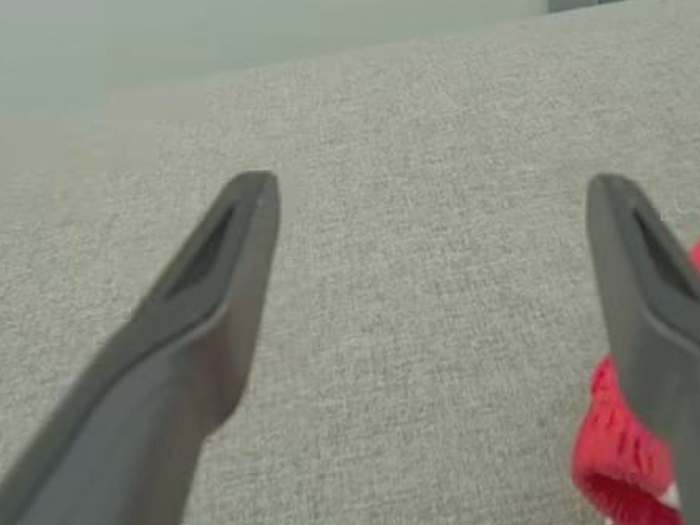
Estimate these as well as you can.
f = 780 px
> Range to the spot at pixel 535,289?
Roughly 9.1 inches
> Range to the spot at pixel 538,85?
Roughly 12.2 inches
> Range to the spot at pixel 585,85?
Roughly 12.0 inches
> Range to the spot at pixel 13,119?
Roughly 14.8 inches
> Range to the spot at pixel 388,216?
Roughly 10.5 inches
